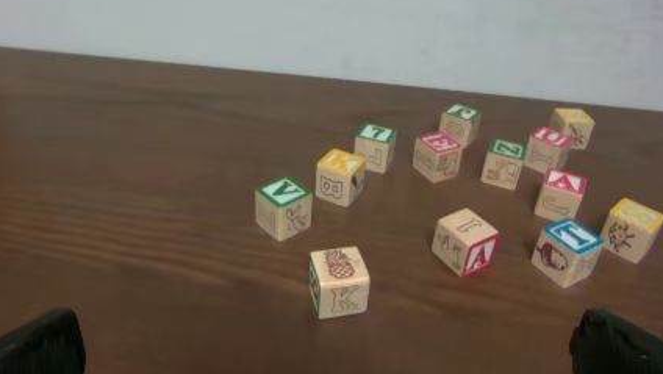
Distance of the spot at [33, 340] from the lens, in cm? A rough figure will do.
Looks like 8 cm.
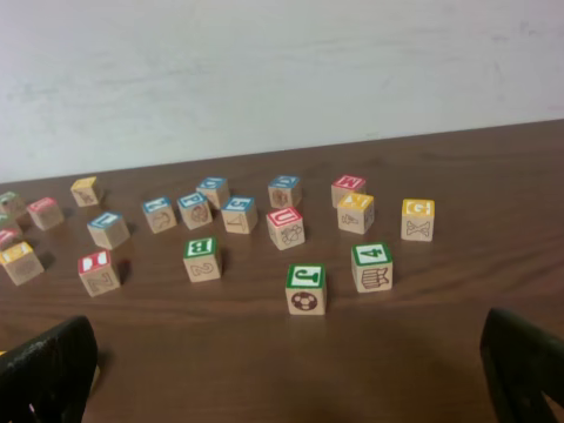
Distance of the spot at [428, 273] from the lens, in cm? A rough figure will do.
Looks like 34 cm.
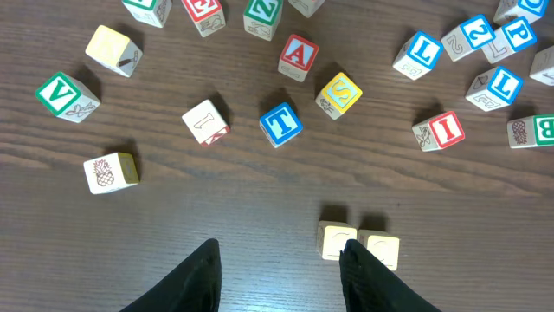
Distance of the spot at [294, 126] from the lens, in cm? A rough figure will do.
Looks like 26 cm.
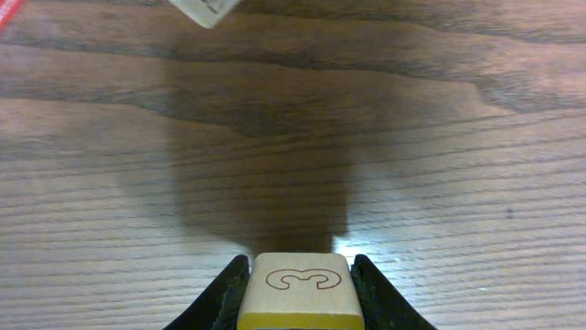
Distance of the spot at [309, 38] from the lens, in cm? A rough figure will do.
Looks like 9 cm.
